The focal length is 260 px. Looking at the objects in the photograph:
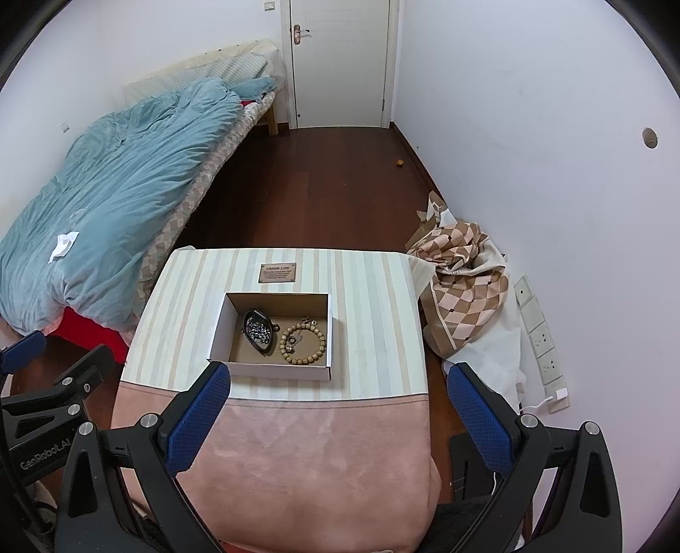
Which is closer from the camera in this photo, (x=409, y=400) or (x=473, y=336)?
(x=409, y=400)

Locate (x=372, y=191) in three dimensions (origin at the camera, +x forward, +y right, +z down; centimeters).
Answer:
(146.2, 20.8, -57.9)

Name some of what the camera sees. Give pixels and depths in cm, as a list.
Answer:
- dish (259,331): 42.5 cm
- plaque (277,272): 52.0 cm
- box (218,327): 37.5 cm

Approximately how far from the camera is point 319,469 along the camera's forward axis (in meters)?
0.312

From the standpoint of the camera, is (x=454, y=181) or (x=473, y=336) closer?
(x=473, y=336)

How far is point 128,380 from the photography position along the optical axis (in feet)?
1.203

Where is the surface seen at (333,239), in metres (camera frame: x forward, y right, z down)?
(1.218, -0.020, -0.236)

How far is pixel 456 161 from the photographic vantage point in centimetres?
107.9

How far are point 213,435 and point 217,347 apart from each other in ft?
0.477

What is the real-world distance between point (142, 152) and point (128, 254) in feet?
2.259

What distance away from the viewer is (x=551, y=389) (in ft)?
1.734

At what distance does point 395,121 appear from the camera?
197.6cm

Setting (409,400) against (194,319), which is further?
(194,319)

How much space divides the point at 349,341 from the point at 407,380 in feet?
0.385

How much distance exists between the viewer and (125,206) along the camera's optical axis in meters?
0.472

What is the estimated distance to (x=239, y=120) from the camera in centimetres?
110.5

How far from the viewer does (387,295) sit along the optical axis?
1.606 ft

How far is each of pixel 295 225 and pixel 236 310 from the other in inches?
35.71
